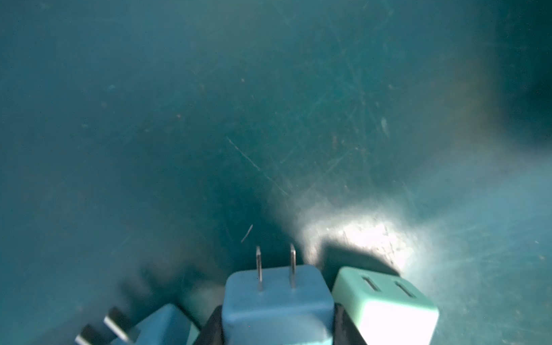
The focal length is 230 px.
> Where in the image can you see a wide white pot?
Wide white pot not found
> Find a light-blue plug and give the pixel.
276,297
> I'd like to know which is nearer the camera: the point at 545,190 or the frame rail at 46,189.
Not visible
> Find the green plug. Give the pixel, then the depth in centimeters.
386,307, 9 cm
